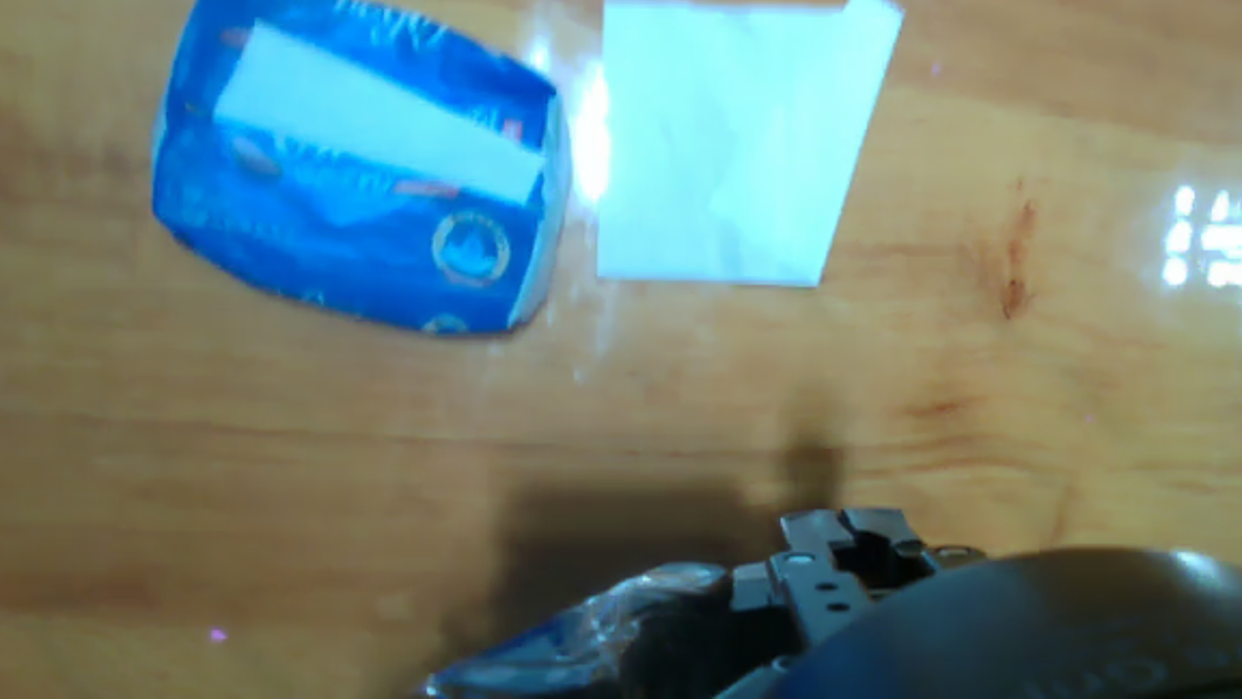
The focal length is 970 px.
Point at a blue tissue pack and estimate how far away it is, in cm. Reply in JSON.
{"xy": [361, 136], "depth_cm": 36.7}
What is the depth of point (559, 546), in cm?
42.3
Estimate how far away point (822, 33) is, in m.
0.425
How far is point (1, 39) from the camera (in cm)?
39.0
